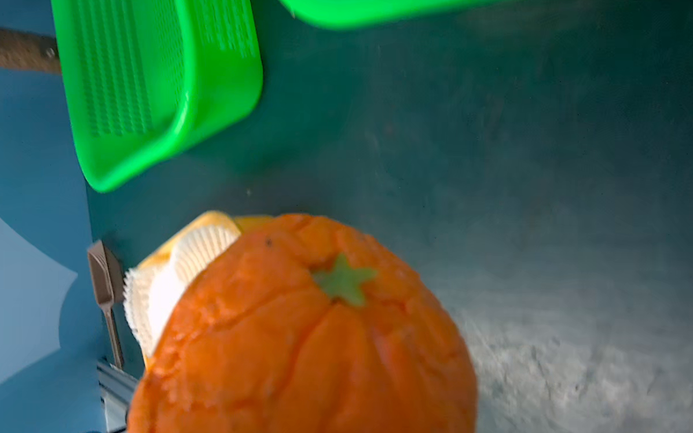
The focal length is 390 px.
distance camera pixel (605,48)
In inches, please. 7.9 in
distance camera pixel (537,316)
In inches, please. 9.2 in
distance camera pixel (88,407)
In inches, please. 28.6 in
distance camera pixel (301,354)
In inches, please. 2.6 in
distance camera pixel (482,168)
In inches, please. 9.5 in
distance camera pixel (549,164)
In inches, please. 8.7 in
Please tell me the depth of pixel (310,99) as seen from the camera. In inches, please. 12.5 in
